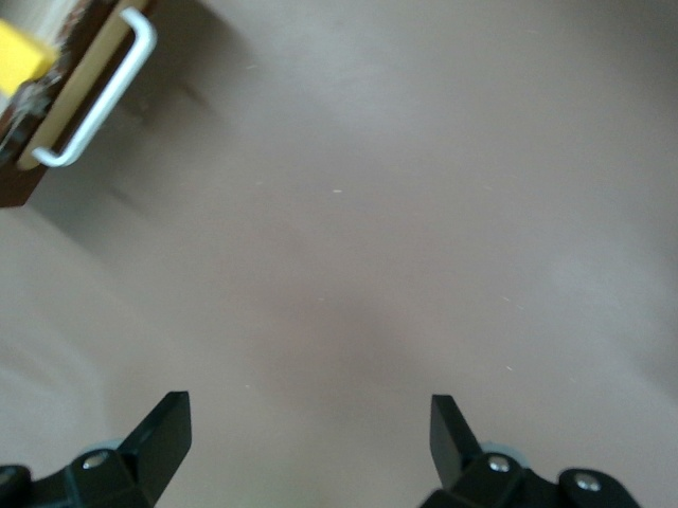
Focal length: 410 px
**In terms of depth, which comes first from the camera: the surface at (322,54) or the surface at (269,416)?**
surface at (322,54)

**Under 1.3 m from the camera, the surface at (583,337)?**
yes

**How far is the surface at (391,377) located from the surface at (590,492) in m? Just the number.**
0.501

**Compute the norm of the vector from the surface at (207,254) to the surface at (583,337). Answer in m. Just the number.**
0.524

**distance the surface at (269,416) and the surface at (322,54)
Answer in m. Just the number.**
0.503

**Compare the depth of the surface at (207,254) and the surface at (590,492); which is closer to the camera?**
surface at (590,492)

